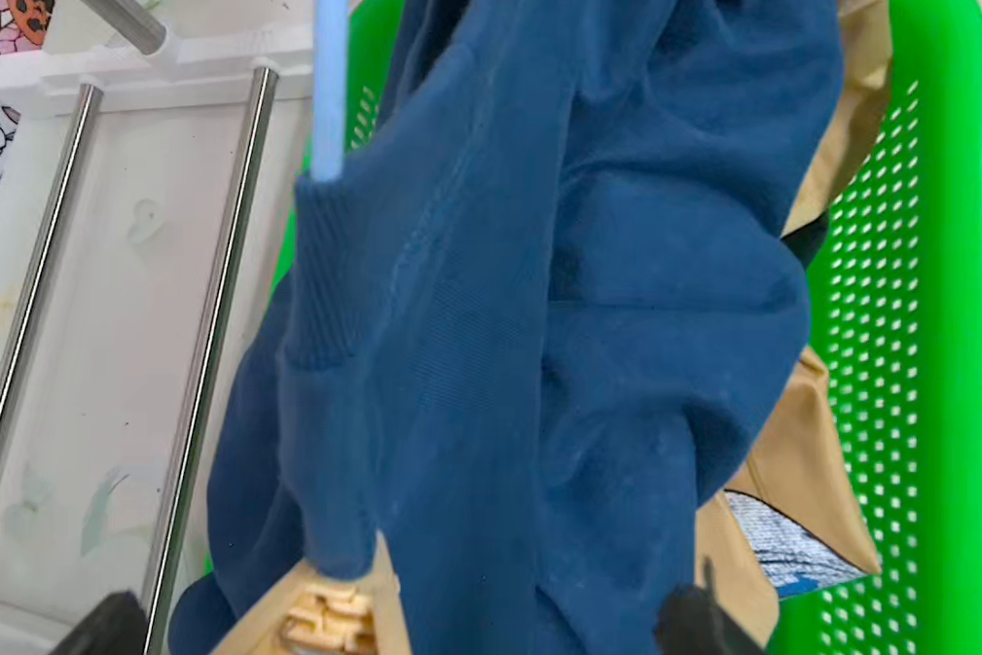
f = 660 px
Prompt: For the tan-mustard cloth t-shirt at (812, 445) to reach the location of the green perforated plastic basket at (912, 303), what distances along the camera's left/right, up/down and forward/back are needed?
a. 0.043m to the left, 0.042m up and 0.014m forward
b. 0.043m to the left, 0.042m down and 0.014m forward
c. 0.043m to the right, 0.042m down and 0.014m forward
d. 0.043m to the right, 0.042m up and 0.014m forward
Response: d.

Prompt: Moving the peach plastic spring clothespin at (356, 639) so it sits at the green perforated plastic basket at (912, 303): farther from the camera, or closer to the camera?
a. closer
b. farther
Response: b.

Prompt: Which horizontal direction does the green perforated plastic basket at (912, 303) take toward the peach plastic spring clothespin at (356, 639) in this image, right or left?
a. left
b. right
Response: a.

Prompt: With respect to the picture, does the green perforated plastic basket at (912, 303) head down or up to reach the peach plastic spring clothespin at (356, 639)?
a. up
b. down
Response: b.

